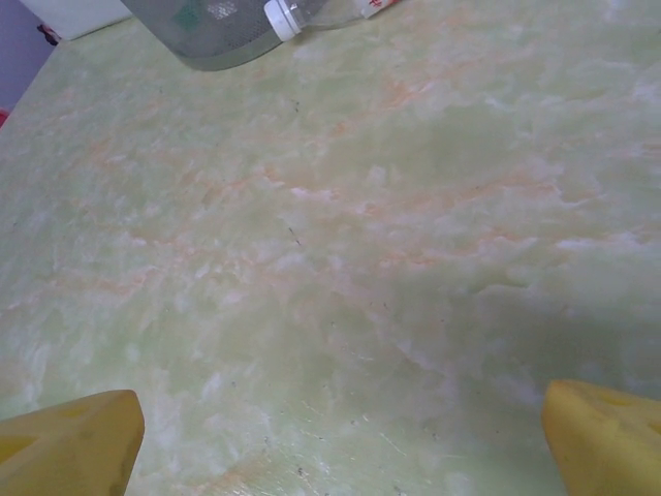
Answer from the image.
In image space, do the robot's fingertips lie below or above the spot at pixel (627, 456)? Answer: above
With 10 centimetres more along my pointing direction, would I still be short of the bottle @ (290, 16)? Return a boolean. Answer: true
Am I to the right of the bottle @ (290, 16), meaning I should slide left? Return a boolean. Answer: true
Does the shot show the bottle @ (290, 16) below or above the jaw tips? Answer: above
